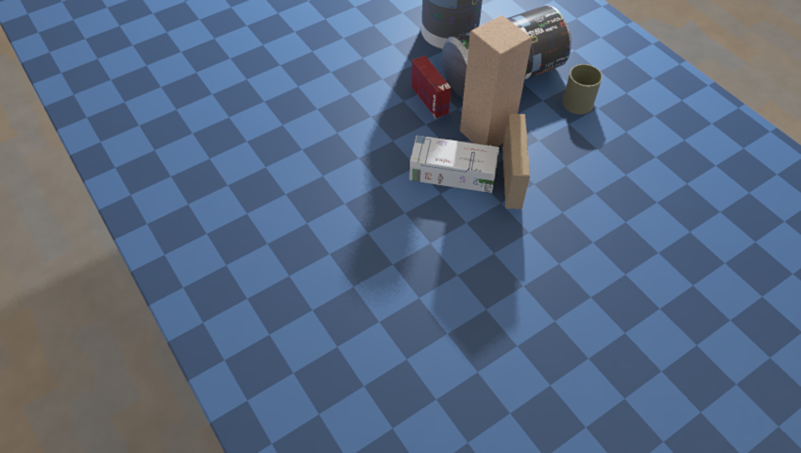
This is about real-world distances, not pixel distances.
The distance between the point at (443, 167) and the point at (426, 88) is 10.8 centimeters.
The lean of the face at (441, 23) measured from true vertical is 0 deg.
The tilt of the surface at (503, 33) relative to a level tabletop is 0 deg.
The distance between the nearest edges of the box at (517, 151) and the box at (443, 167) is 0.8 centimeters.
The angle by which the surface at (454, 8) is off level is 90 deg.
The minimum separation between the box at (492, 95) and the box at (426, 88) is 2.6 centimeters.
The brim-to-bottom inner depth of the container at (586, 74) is 3.4 centimeters.
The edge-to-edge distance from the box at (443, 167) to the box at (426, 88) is 5.2 centimeters.
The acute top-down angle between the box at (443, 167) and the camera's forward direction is 79 deg.
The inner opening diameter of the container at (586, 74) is 3.0 centimeters.
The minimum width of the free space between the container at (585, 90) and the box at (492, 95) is 7.2 centimeters.
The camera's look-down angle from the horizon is 55 deg.
